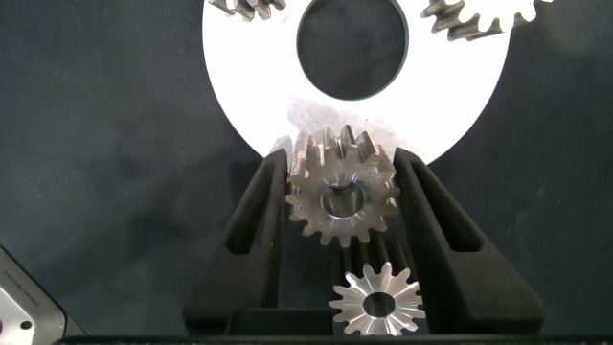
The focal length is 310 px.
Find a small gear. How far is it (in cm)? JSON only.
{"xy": [343, 195], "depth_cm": 11.1}
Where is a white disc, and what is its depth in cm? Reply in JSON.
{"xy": [420, 114], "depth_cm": 14.8}
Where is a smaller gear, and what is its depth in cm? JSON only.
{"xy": [379, 303], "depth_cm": 15.7}
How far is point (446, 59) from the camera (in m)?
0.140
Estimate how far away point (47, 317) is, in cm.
28.0
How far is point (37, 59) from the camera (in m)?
0.158
